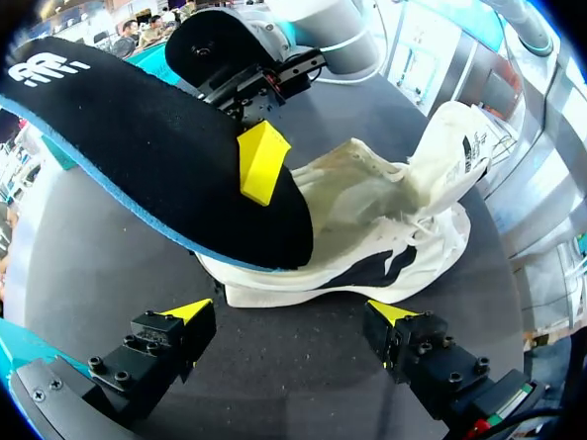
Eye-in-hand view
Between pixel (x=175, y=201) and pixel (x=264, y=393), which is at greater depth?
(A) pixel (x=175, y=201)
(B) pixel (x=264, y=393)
B
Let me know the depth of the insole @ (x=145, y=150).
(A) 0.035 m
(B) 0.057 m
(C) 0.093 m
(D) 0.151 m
B
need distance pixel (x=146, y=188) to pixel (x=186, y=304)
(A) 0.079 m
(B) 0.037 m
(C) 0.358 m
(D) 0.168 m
D
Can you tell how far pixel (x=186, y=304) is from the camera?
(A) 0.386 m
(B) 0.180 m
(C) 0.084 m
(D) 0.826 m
B
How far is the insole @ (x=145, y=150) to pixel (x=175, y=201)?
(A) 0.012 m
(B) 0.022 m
B
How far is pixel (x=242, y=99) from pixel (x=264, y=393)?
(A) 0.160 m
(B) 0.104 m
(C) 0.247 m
C
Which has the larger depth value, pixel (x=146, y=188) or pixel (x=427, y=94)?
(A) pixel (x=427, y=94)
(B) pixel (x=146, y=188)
A
